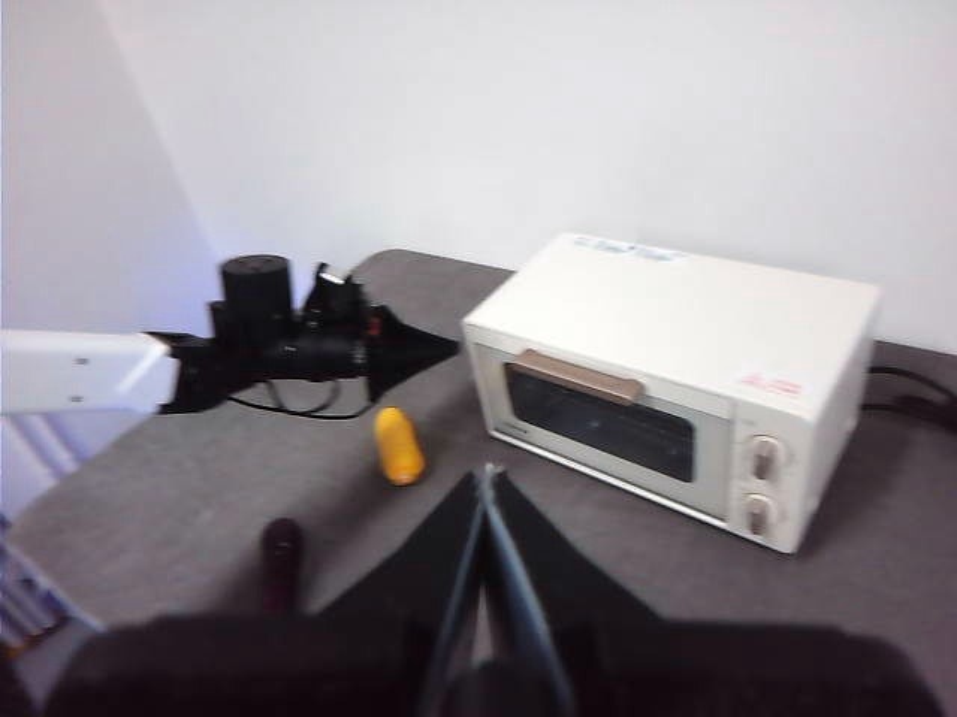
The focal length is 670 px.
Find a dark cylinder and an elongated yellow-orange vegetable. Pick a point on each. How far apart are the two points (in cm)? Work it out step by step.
Dark cylinder: at (257, 292), depth ≈ 62.1 cm
Elongated yellow-orange vegetable: at (399, 454), depth ≈ 81.6 cm
Gap across the image ≈ 20.7 cm
Depth gap = 81.6 − 62.1 = 19.5 cm
Straight-line distance = √(gap across the image² + depth gap²) = √(20.7² + 19.5²) = 28.4 cm
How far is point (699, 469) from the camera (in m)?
0.647
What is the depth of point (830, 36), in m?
0.721
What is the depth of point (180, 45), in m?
1.297
